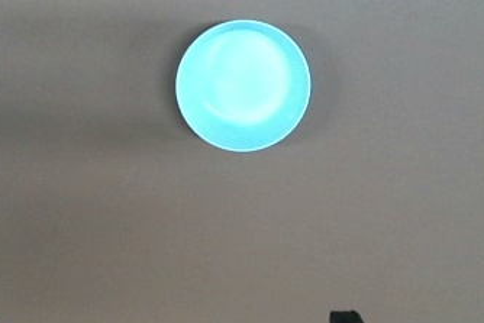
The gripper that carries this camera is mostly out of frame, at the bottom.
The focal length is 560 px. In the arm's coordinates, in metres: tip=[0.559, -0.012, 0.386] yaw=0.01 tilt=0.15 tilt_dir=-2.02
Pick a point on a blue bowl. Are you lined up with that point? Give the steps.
Blue bowl: pixel (242, 78)
Going straight down, the gripper lands at: (213, 81)
Gap right in the image ≈ 0.028 m
Gap up in the image ≈ 0.003 m
Image right, in the arm's axes = (cos(yaw), sin(yaw)) = (cos(0.01), sin(0.01)) = (1.000, 0.010)
Image up, in the arm's axes = (-sin(yaw), cos(yaw)) = (-0.010, 1.000)
Move = gap right · image right + gap up · image up = 0.028 · (1.000, 0.010) + 0.003 · (-0.010, 1.000) = (0.028, 0.003) m
Target = tip + move = (0.559, -0.012) + (0.028, 0.003) = (0.587, -0.009) m
Length of the move = √(0.028² + 0.003²) = 0.028 m
Lined up (within 0.02 m)? 0.028 ≥ 0.02, so no
